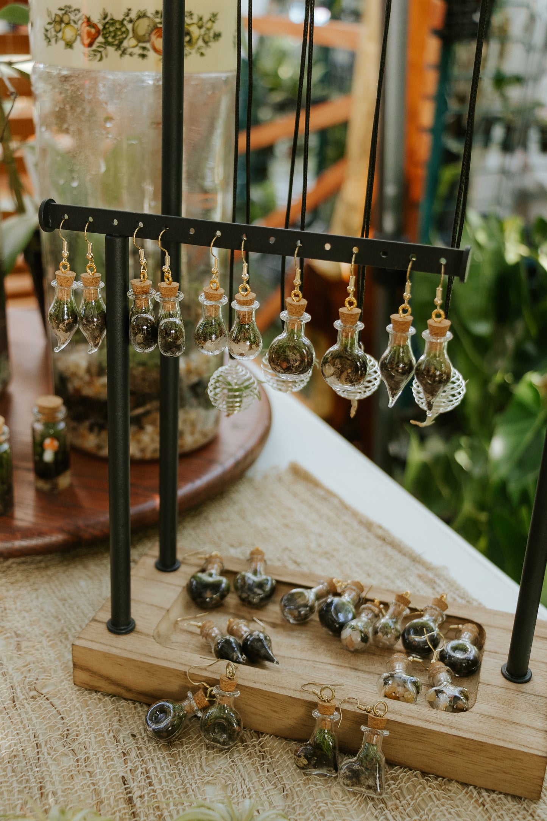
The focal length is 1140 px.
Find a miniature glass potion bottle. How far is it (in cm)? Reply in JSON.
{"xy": [212, 315], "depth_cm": 39.0}
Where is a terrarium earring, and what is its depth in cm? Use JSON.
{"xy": [399, 349], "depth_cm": 37.6}
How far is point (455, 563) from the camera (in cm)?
52.8
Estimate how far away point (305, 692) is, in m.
0.407
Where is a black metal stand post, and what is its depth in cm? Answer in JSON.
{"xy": [118, 429], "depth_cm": 41.8}
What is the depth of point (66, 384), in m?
0.553
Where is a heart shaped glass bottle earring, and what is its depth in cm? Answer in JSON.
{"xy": [64, 301], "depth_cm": 39.7}
